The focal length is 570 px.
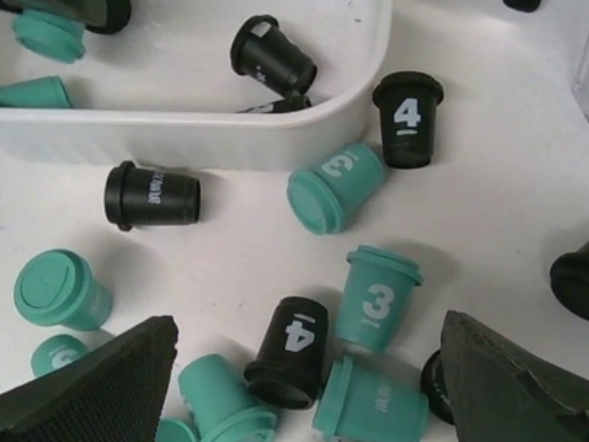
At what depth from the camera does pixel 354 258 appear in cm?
25.9

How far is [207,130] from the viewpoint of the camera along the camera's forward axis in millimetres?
261

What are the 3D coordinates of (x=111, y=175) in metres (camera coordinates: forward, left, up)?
(0.292, 0.092, 0.023)

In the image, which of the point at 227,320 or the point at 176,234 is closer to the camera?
the point at 227,320

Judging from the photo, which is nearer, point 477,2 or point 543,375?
point 543,375

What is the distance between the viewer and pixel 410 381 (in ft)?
0.842

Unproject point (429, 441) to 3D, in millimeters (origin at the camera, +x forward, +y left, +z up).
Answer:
(244, -60, -97)

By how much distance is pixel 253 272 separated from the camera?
0.958 ft

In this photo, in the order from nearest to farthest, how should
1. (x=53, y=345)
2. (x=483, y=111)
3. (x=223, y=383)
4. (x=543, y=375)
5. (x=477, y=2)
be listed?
(x=543, y=375), (x=223, y=383), (x=53, y=345), (x=483, y=111), (x=477, y=2)

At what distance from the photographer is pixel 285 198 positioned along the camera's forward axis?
0.307 meters

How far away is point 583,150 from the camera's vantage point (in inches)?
11.63

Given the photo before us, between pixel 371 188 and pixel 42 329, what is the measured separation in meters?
0.184

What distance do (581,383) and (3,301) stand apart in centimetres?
29.5

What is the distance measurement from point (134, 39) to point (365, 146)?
178 millimetres

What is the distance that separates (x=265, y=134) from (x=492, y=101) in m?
0.137

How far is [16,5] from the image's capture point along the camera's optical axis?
0.275 metres

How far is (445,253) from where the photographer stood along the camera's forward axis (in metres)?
0.282

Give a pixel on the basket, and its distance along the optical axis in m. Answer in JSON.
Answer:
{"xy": [159, 143], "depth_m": 0.285}
